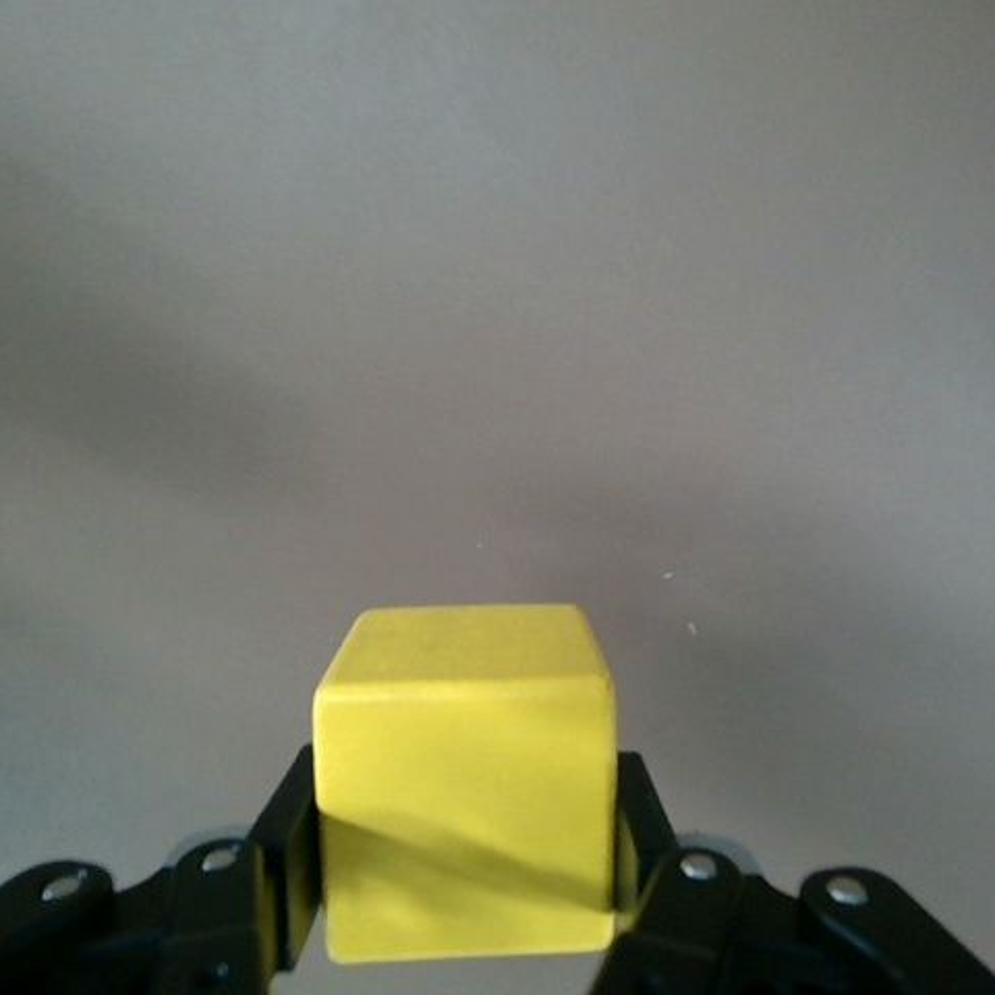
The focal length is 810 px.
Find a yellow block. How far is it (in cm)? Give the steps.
Pixel: (467, 778)
Opposite edges: (316, 787), (616, 778)
Size in pixels = sqrt((616 - 316)**2 + (787 - 778)**2) = 300 px
True size ~ 5.1 cm
Depth = focal length * true size / size in pixels = 810 * 5.1 / 300 = 13.8 cm
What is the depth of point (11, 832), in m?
0.449
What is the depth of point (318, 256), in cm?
35.7
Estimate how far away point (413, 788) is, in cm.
13.5
